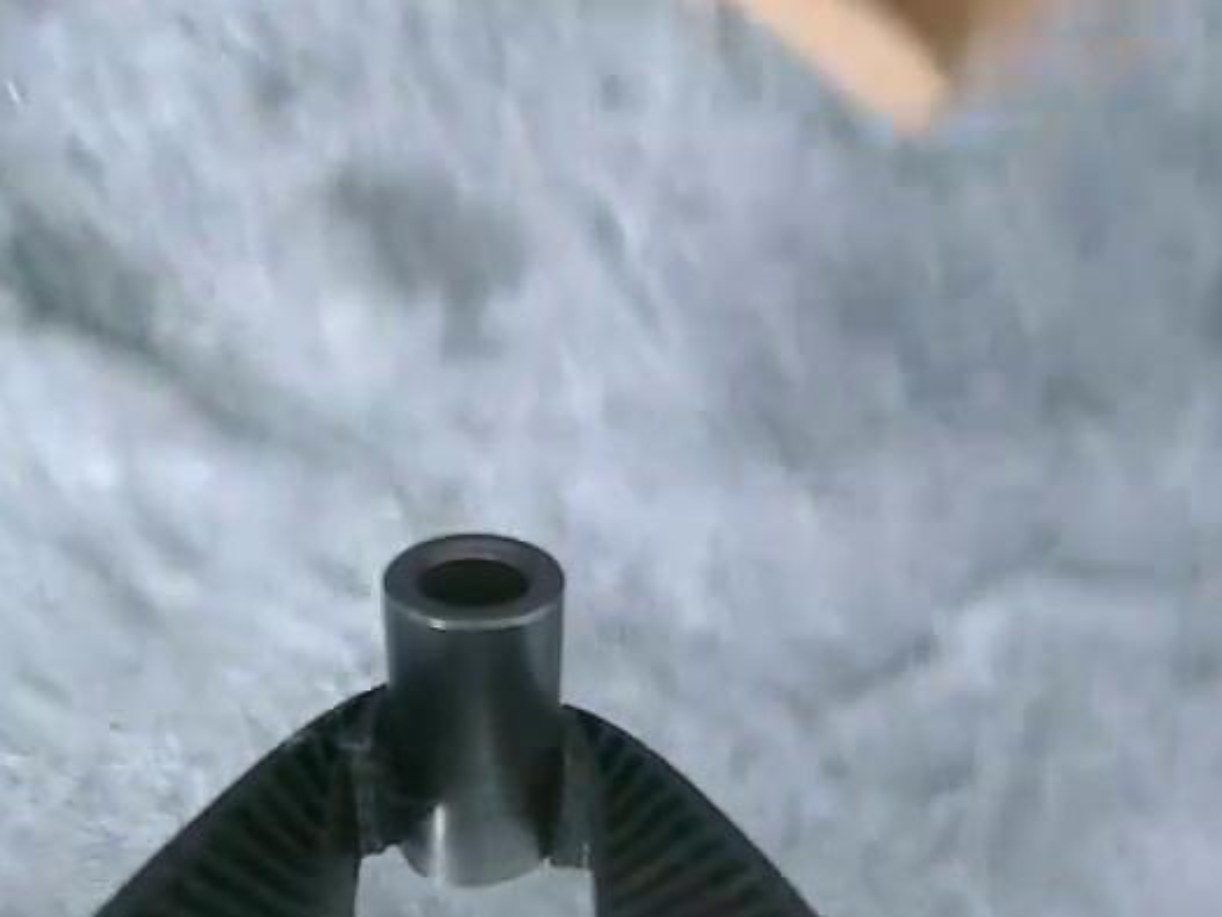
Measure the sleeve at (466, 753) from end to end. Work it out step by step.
True size ≈ 3.9 cm
Edge pixels: (438, 539), (485, 886)
Size in pixels = √((485 − 438)² + (886 − 539)²) = 350 px
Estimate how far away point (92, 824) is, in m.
0.217
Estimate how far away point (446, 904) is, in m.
0.221
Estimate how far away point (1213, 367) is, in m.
0.158
